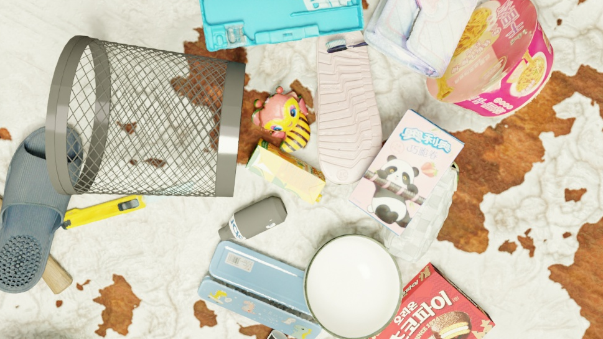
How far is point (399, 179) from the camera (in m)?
0.76
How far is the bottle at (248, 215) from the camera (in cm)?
88.9
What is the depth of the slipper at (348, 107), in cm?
85.3
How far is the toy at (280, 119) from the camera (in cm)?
86.5
